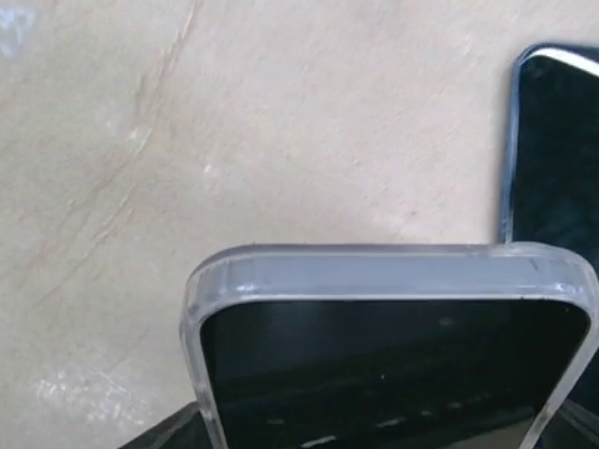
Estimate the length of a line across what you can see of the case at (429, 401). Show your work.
Real size: about 6.6 cm
Edges: (200, 404), (561, 400)
Size in the image = sqrt((561 - 200)^2 + (404 - 400)^2) = 361 px
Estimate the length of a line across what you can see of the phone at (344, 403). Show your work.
Real size: about 6.6 cm
Edges: (201, 404), (561, 402)
Size in the image = sqrt((561 - 201)^2 + (404 - 402)^2) = 360 px
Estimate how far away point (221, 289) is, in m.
0.090
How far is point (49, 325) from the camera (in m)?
0.217
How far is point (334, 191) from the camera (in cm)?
22.5
